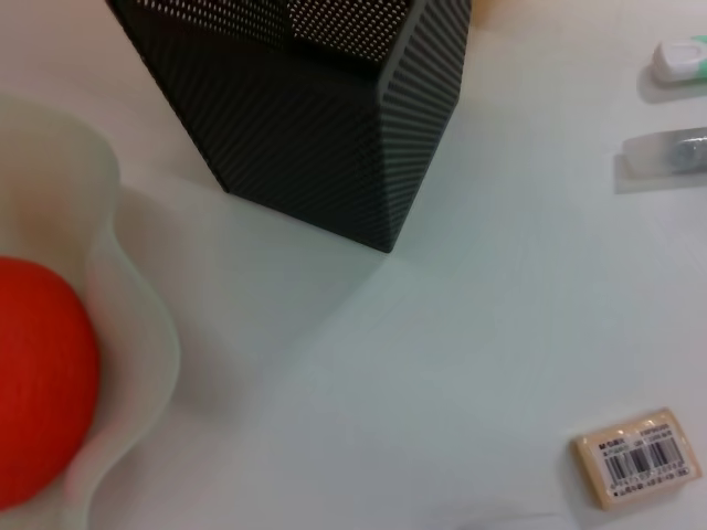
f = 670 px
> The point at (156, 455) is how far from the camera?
Roughly 0.231 m
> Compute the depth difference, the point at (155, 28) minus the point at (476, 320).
Roughly -0.078 m
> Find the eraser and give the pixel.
(640, 458)
